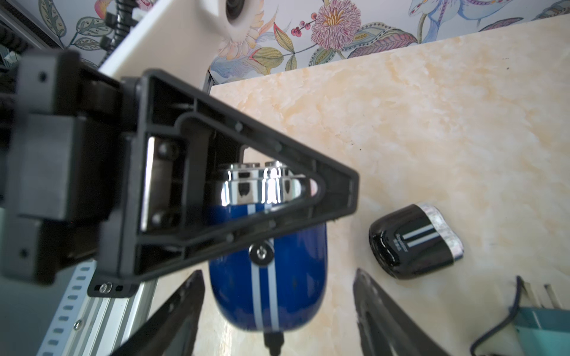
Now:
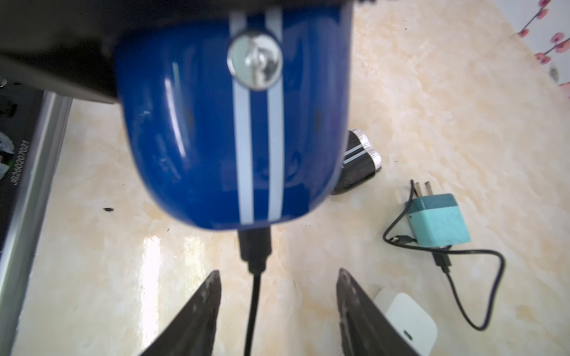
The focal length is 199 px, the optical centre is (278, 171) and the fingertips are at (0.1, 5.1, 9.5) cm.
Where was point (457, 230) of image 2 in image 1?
out of view
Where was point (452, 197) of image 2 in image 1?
out of view
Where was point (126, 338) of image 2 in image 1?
out of view
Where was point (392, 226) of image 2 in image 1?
[487, 336]
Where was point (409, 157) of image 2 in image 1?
[517, 240]
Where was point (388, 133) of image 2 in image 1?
[480, 204]
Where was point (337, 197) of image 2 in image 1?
[403, 282]
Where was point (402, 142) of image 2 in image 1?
[504, 217]
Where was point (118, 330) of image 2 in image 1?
out of view
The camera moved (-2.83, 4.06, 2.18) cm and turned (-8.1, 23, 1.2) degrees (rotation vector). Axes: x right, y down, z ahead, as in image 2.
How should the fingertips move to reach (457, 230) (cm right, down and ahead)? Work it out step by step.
Same point in image 1: out of view, so can't triangulate
Estimated depth: about 19.1 cm
Right of the camera: about 17.3 cm
Down from the camera: about 5.3 cm
From the fingertips = (right, down, depth) - fingertips = (17.3, 5.3, 19.1) - (0.1, 5.1, 9.5) = (17.2, 0.2, 9.6) cm
Between the fingers? no
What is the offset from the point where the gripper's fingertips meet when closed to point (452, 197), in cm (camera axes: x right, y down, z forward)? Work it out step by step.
Same point in image 1: out of view, so can't triangulate
Estimated depth: about 20.2 cm
Right of the camera = (x - centre x) * depth / focal length = (452 - 278) * 20.2 / 199 = 17.7 cm
Down from the camera = (y - centre y) * depth / focal length = (197 - 171) * 20.2 / 199 = 2.6 cm
From the fingertips = (right, down, depth) - fingertips = (17.7, 2.6, 20.2) - (0.1, 5.1, 9.5) = (17.6, -2.5, 10.7) cm
Between the fingers? no
